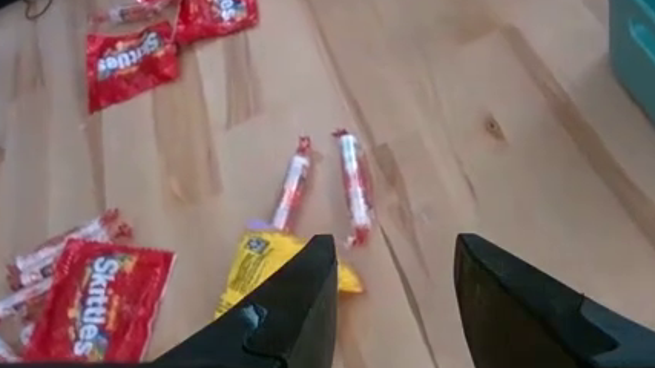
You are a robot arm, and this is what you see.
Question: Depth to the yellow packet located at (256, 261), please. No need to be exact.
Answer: approx. 27 cm

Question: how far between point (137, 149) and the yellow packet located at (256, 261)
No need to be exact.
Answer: approx. 16 cm

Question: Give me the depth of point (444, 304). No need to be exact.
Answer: approx. 25 cm

